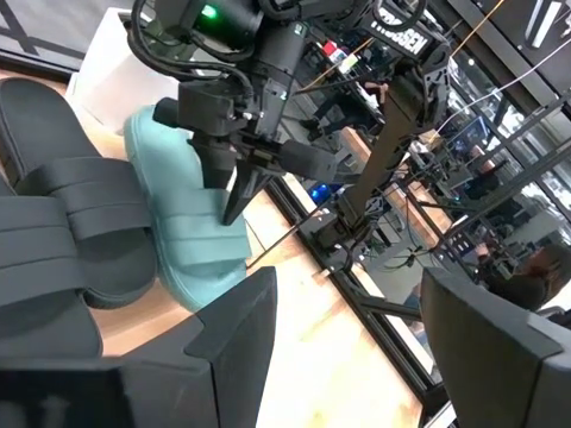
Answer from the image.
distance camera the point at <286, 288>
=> In camera coordinates, the point at <286, 288> has a depth of 25.1 inches.
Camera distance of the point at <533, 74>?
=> The estimated depth of the point at <533, 74> from the camera is 129.4 inches.
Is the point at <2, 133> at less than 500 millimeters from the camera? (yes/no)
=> yes
